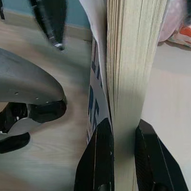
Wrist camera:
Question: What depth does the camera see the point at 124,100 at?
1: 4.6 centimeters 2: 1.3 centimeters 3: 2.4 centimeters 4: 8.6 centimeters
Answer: 4

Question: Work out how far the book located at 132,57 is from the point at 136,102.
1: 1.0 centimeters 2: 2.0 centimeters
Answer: 2

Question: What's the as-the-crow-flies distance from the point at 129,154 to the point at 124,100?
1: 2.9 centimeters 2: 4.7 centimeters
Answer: 1

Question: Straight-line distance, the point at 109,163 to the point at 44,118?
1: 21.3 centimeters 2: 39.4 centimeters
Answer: 2

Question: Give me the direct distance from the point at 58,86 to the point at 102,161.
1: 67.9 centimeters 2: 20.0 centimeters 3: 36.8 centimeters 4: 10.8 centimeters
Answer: 3

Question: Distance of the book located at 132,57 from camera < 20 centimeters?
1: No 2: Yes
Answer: 2

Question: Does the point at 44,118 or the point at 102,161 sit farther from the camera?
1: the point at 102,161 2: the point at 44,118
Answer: 2

